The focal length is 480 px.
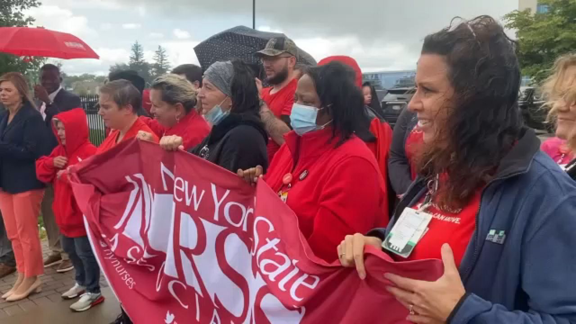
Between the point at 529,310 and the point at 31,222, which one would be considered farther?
the point at 31,222

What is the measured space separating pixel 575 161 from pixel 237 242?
1790mm

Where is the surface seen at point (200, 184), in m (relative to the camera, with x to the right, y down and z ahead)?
(-0.48, 0.12, 2.64)

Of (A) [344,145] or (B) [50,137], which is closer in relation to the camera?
(A) [344,145]

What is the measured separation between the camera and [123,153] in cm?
340

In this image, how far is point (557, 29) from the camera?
25250 mm

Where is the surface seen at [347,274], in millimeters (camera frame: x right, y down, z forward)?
(213, 402, 1708)

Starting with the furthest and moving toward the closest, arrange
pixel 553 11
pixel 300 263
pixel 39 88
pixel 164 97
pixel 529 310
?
1. pixel 553 11
2. pixel 39 88
3. pixel 164 97
4. pixel 300 263
5. pixel 529 310

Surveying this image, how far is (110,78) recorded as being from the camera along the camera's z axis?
6844 mm

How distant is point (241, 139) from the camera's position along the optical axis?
9.77 ft

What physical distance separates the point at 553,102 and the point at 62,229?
13.1ft

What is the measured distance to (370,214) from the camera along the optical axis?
2.29 metres

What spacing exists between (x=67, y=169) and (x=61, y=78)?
315cm

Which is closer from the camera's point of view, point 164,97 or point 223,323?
point 223,323

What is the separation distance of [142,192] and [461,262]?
238cm

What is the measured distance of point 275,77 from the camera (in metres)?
4.46

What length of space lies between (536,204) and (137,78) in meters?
6.40

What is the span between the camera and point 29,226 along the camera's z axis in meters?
4.65

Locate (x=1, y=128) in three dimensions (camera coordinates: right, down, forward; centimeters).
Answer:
(-289, -34, 480)

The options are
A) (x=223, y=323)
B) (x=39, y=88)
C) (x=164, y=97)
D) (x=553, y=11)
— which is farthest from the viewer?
(x=553, y=11)

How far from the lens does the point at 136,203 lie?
3238 millimetres

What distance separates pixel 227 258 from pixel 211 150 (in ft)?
3.10

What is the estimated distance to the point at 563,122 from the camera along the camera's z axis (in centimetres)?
262
